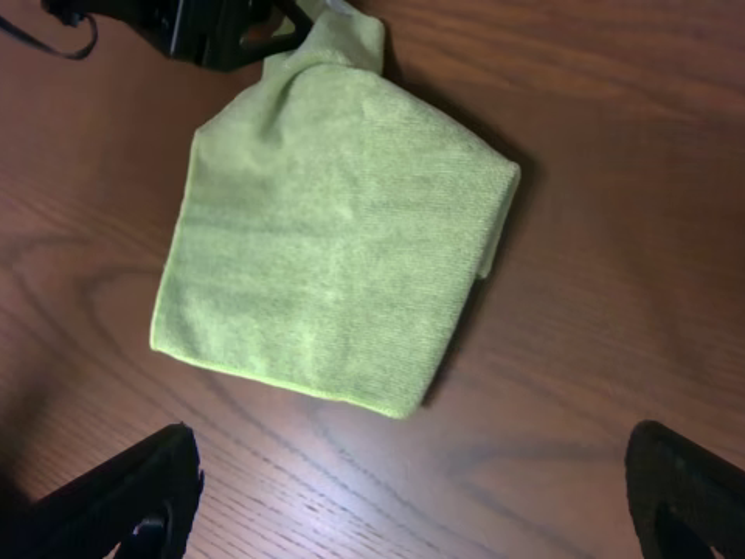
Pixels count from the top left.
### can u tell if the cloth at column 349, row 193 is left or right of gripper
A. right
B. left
B

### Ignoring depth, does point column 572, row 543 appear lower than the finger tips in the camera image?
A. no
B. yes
B

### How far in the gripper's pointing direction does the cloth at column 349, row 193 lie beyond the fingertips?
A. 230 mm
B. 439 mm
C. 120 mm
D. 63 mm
A

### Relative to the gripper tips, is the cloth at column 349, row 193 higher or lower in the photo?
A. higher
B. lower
A

